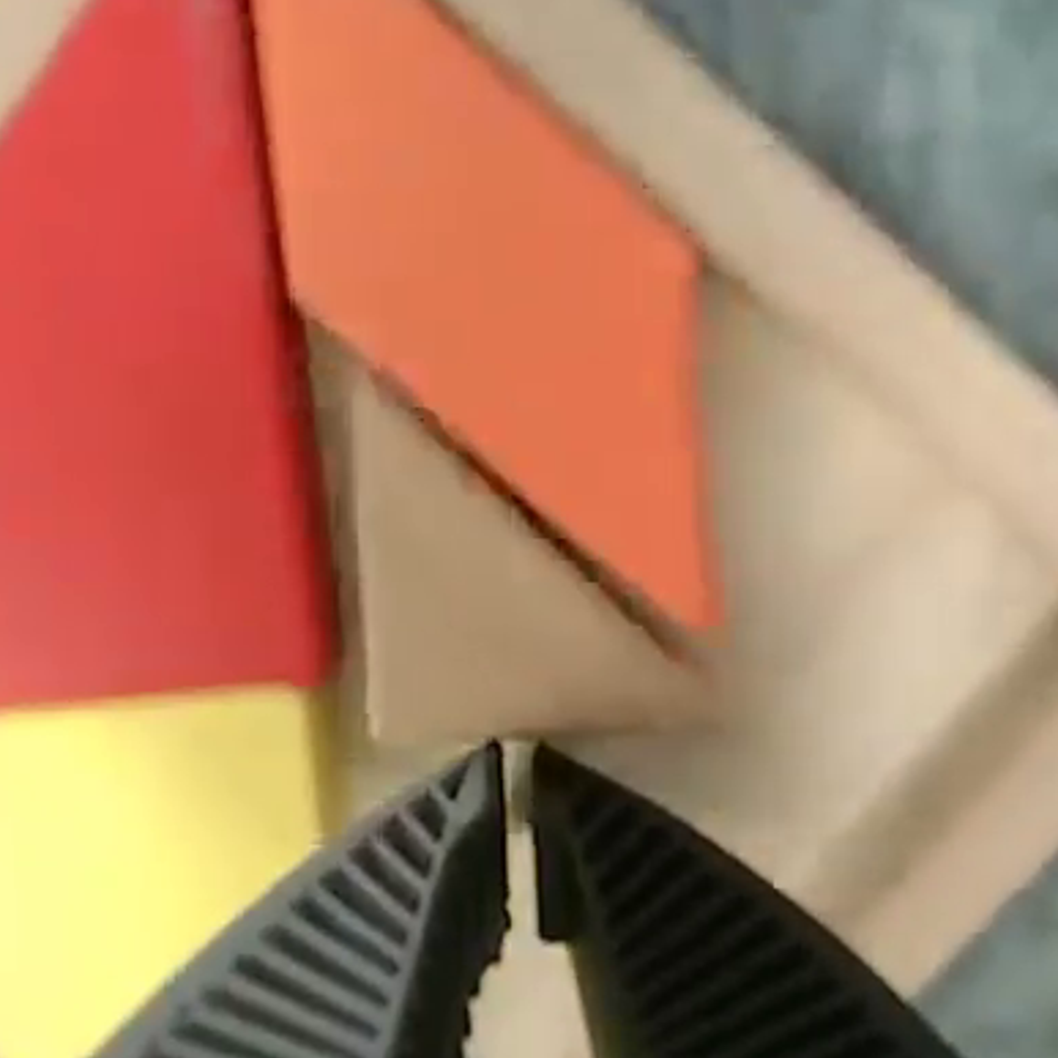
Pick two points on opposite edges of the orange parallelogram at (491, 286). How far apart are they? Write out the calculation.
Actual span ≈ 2.6 cm
Endpoints: (398, 387), (606, 165)
Span in pixels = √((606 - 398)² + (387 - 165)²) = 304 px
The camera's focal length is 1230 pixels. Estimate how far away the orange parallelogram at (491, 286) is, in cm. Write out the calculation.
Depth = focal length × actual span / span in pixels = 1230 × 2.6 / 304 = 10.5 cm
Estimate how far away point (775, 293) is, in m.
0.106
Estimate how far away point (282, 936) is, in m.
0.096
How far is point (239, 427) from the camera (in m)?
0.108
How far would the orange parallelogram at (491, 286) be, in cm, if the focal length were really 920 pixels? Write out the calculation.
Depth = focal length × actual span / span in pixels = 920 × 2.6 / 304 = 7.9 cm
